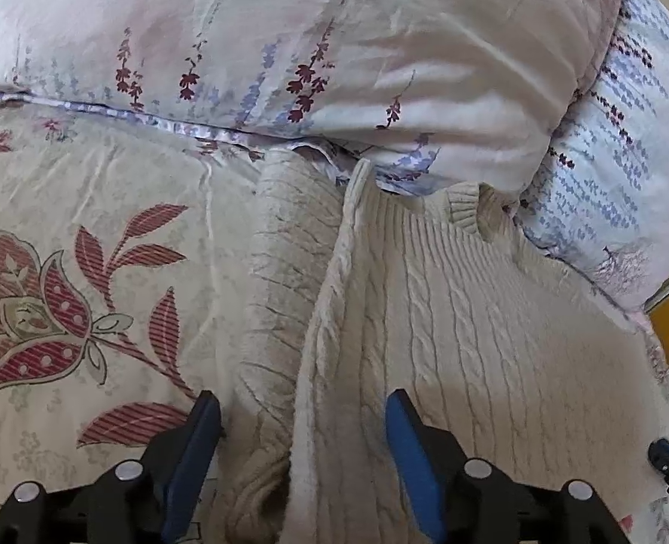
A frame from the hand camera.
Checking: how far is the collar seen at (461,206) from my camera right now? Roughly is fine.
roughly 10 inches

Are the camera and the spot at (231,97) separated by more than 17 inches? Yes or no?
no

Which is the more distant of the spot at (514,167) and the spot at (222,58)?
the spot at (514,167)

